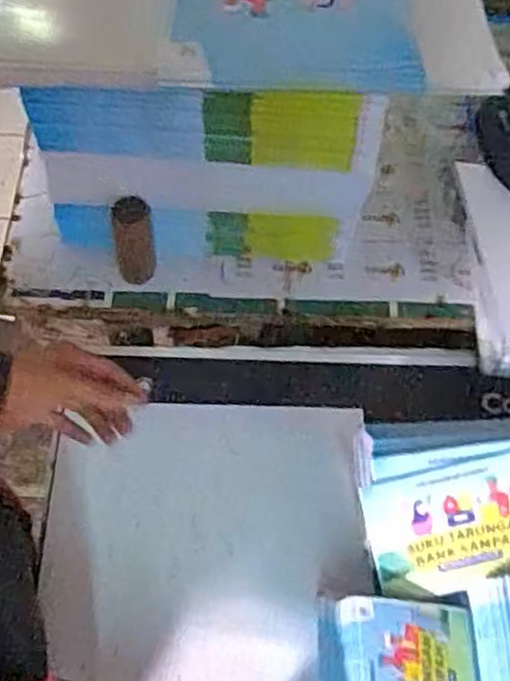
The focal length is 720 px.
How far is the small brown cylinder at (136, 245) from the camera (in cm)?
76.1
